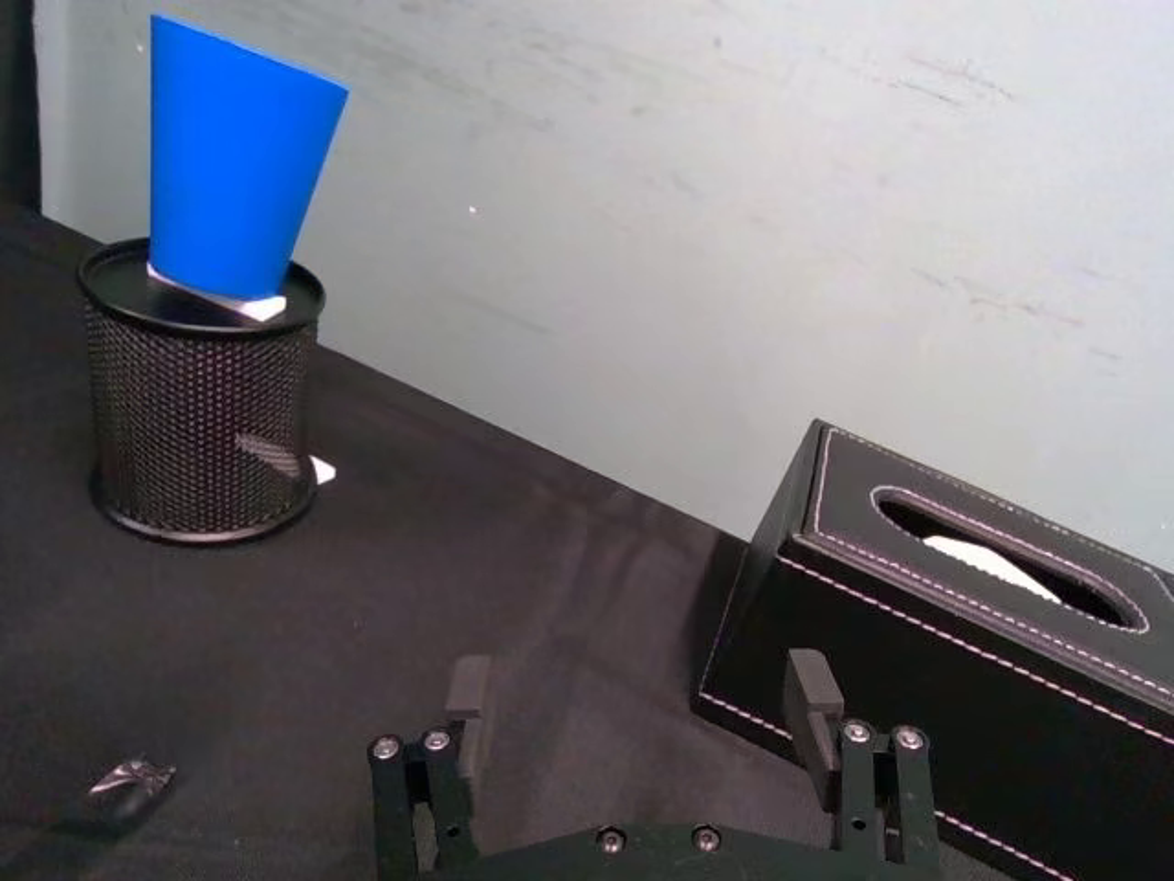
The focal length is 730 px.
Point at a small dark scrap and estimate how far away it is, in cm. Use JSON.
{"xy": [127, 779], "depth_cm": 20.4}
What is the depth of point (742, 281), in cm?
65.9
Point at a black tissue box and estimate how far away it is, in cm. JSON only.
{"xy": [952, 645], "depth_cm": 24.9}
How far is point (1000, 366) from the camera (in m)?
0.620
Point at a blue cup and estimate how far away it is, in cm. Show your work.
Pixel: (232, 162)
Edges: (179, 289), (252, 50)
Apparent size = sqrt((252 - 179)**2 + (289 - 50)**2) = 250 px
Real size ~ 8.4 cm
Distance from the camera = focal length * real size / apparent size = 730 * 8.4 / 250 = 24.5 cm
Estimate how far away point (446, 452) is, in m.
0.402
